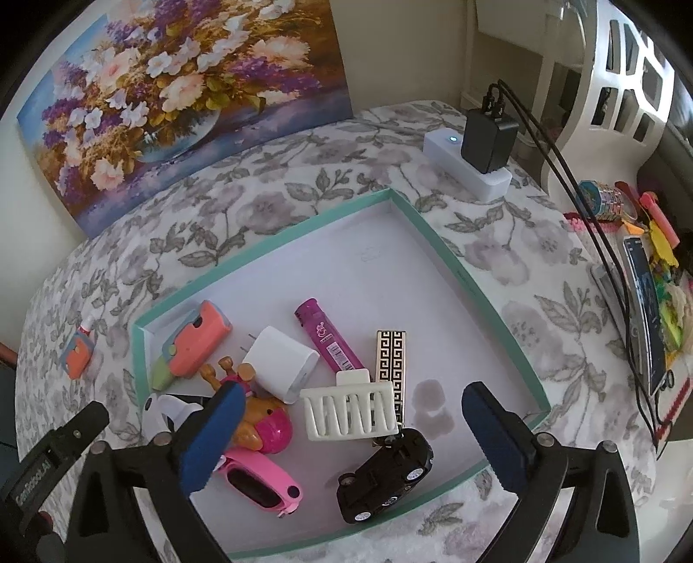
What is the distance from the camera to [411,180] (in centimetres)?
27.1

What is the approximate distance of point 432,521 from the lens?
137mm

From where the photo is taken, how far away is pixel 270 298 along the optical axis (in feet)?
0.733

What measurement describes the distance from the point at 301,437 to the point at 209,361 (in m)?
0.104

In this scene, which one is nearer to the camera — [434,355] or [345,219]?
[434,355]

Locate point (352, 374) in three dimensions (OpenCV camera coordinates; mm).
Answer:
(1, 47, 175)

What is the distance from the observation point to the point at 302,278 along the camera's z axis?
8.96 inches

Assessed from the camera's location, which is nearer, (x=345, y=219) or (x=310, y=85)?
(x=345, y=219)

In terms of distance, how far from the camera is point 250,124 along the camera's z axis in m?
0.319

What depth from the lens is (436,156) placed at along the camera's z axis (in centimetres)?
27.3

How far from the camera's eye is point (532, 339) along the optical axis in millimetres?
184

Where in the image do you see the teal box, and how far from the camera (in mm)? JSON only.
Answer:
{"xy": [472, 295], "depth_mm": 187}

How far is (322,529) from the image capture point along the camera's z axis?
141 millimetres

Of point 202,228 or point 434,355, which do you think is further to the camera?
point 202,228

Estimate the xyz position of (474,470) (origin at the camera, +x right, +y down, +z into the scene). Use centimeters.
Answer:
(8.2, 11.0, 13.9)

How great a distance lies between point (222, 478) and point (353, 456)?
11.0 centimetres

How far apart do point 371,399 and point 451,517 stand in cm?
11.6

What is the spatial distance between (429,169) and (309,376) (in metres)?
0.260
